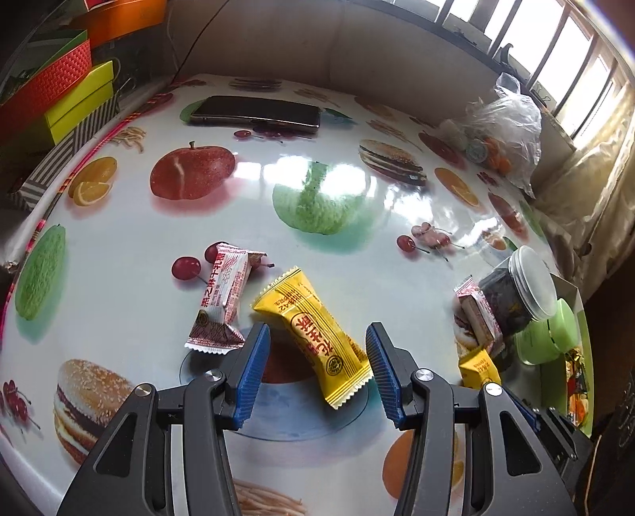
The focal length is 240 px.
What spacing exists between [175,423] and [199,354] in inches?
2.46

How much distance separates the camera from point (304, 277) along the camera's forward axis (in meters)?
0.15

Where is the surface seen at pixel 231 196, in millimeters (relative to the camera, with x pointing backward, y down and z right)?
(-184, -57, -68)

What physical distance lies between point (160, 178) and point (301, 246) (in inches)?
5.75

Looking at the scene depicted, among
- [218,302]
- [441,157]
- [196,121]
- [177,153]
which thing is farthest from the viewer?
[441,157]

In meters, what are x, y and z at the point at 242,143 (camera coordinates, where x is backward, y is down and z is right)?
(-0.223, -0.128, -0.076)

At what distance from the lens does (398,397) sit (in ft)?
0.23

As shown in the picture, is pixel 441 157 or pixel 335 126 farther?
pixel 441 157

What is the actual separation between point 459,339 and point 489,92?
0.51 meters

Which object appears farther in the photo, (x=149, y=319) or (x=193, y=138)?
(x=193, y=138)

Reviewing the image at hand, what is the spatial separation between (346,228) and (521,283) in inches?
6.01

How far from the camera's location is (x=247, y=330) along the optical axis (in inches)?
5.41

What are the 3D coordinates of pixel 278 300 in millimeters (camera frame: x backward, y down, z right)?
(-136, 19, -21)

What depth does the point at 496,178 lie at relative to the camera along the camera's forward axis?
0.37m

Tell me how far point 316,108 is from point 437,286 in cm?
26.8

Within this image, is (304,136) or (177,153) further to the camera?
(304,136)

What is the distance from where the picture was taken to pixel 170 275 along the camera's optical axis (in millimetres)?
141

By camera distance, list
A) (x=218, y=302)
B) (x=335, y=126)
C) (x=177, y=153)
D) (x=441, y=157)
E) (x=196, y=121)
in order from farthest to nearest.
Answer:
(x=441, y=157)
(x=335, y=126)
(x=196, y=121)
(x=177, y=153)
(x=218, y=302)

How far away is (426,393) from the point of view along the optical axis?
0.218 ft

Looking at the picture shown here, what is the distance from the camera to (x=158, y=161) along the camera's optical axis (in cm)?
18.8

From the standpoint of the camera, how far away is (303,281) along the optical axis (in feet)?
0.48

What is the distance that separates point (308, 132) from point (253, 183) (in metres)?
0.12

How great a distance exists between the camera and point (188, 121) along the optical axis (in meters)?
0.23
